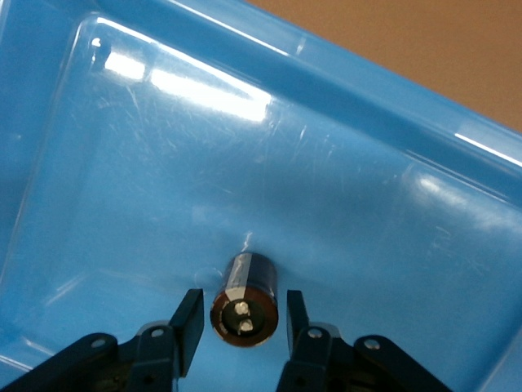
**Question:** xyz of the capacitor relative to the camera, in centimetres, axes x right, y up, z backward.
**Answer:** (-0.9, -4.9, -13.8)

